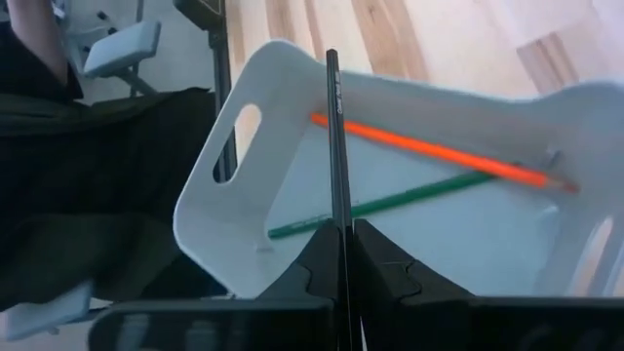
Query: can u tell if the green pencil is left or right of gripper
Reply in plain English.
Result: It's right for the green pencil.
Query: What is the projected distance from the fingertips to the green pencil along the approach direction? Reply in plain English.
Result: About 86 millimeters along the axis.
